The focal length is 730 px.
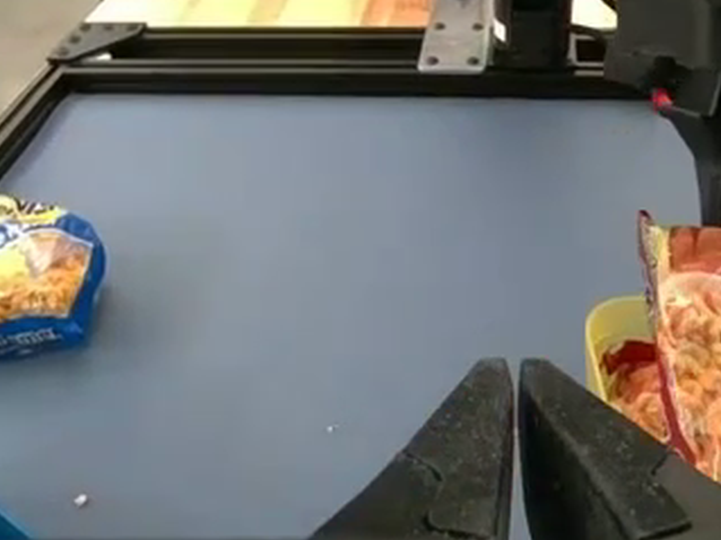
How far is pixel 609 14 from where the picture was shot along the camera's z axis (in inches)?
21.57

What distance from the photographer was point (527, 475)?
9.0 cm

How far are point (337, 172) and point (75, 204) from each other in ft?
0.56

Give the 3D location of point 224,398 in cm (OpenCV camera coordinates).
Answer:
(-6.6, 6.4, 37.3)

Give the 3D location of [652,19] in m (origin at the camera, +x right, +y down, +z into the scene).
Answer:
(0.081, -0.070, 0.193)

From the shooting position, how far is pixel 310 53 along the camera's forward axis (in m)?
0.59

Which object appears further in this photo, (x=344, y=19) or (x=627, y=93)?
(x=344, y=19)

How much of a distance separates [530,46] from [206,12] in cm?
30.0

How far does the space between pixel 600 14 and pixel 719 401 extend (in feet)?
1.39

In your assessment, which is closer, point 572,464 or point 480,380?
point 572,464

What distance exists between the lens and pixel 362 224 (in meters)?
0.45

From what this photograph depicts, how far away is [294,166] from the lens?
0.50 m

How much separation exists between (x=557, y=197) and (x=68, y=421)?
0.30 meters

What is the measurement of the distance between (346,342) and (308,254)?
0.238 feet

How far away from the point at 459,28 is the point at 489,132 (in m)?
0.12

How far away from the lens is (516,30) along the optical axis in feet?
1.65

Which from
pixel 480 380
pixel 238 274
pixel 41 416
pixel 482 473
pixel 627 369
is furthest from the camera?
pixel 238 274

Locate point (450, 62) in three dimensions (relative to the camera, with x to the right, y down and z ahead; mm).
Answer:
(68, -154, 538)

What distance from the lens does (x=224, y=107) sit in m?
0.56

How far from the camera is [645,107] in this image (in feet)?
1.65

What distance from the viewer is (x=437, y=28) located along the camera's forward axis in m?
0.58

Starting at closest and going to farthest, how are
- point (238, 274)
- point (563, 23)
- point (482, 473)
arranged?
1. point (482, 473)
2. point (238, 274)
3. point (563, 23)

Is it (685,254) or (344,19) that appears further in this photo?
(344,19)
